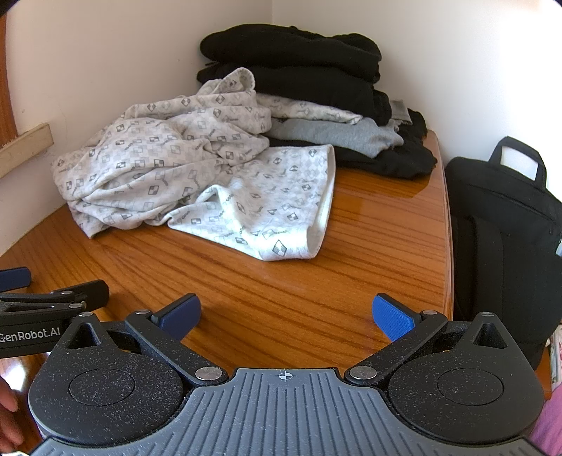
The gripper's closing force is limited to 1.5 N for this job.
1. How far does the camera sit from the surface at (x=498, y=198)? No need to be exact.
51 centimetres
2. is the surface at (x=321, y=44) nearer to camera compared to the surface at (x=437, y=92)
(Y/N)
Y
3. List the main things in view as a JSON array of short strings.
["wooden table", "patterned cloth", "folded dark clothes", "grey cloth", "black bag", "black gripper with blue fingertips"]
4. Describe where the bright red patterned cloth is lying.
The patterned cloth is not red but whitish-grey, and it lies on the wooden table in front of the dark clothes.
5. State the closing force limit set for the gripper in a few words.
1.5 N
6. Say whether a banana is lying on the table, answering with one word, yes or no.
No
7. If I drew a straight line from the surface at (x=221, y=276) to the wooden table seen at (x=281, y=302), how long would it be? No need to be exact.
5 centimetres
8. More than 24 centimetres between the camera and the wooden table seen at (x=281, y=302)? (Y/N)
N
